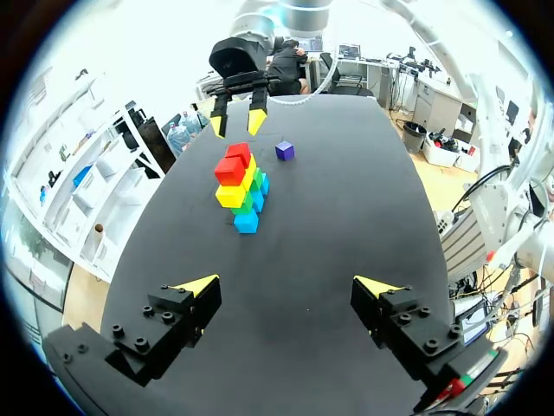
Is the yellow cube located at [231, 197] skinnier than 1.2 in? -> nope
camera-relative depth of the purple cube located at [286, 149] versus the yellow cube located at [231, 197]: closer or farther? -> farther
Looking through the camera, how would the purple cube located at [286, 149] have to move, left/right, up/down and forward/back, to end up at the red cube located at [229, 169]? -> left: 2.9 in, down: 3.2 in, back: 6.3 in
